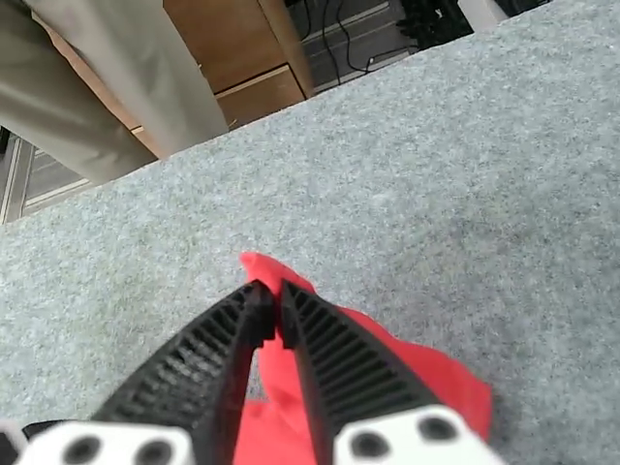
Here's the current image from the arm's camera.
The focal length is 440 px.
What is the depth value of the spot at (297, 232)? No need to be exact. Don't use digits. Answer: Thirty-one centimetres.
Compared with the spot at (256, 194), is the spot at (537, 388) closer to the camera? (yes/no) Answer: Yes.
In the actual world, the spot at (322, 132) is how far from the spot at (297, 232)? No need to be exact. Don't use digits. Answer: Eight centimetres.
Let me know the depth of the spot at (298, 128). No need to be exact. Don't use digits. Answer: Thirty-four centimetres.
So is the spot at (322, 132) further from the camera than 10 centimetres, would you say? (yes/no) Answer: Yes.
